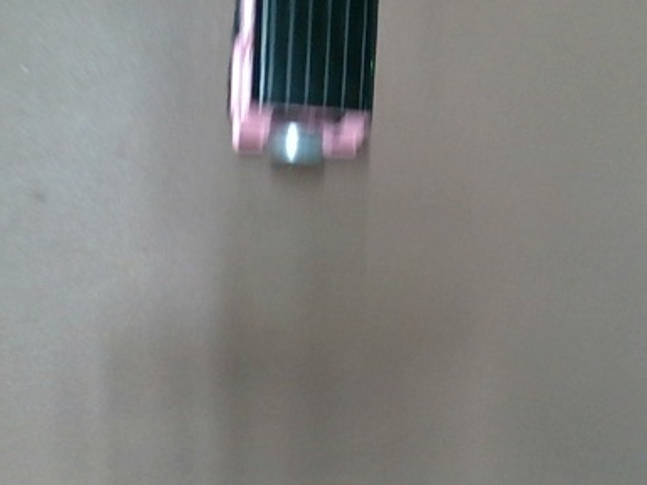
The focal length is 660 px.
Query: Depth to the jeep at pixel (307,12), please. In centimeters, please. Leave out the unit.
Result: 23.0
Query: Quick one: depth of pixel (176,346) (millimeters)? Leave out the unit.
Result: 263
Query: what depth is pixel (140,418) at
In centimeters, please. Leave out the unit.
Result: 26.1
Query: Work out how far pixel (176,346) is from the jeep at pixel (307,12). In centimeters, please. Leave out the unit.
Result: 13.8
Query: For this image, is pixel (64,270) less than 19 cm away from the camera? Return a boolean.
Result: False
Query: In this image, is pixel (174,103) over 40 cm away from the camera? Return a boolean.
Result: False
